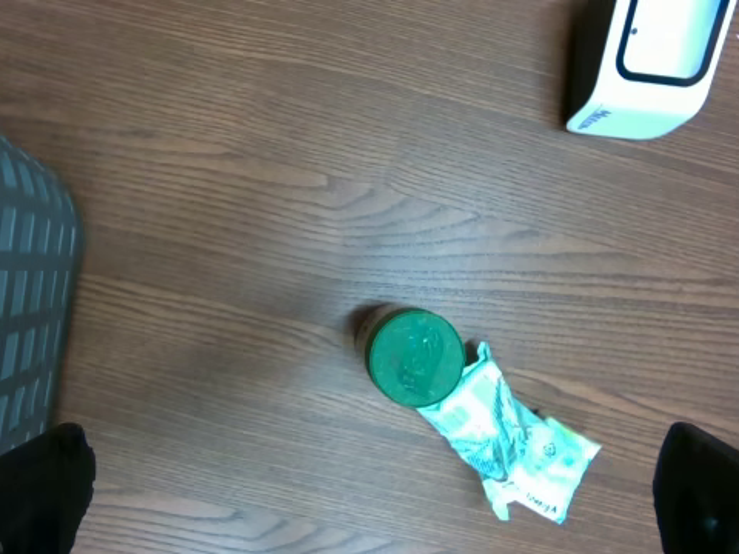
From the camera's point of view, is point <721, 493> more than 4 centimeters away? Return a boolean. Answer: true
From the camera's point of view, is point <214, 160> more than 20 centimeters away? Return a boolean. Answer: true
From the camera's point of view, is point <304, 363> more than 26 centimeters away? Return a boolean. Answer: true
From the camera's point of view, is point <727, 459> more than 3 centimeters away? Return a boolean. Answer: true
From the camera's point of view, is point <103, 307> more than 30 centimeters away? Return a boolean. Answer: true
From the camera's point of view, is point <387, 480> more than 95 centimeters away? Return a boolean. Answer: false
